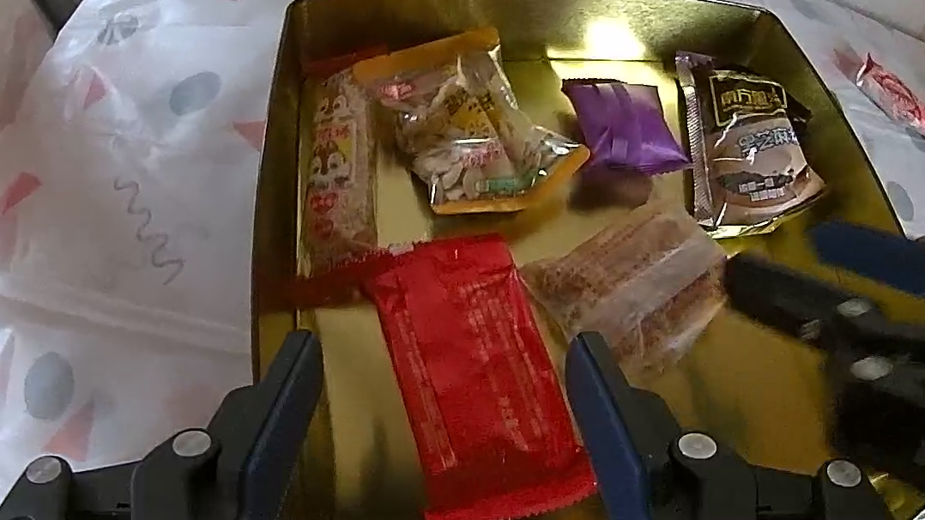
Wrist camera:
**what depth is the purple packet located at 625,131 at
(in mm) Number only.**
227

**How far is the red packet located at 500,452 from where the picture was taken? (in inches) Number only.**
6.1

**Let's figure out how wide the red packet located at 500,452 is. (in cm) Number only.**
5.1

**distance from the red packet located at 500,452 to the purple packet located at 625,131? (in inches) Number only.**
5.8

